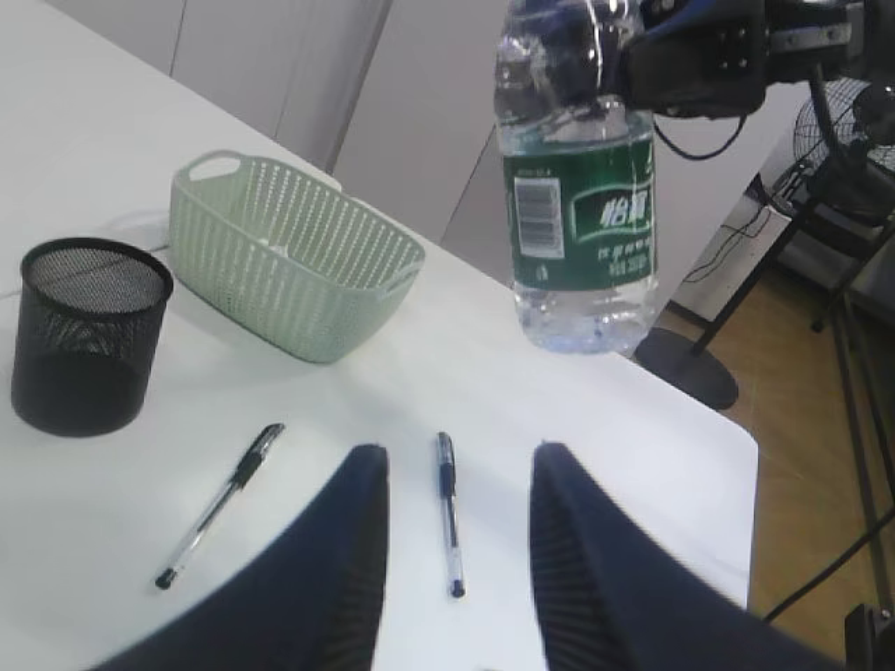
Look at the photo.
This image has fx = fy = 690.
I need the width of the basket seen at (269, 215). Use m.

Around 0.204 m across.

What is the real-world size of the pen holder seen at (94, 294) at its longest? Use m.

Roughly 0.125 m.

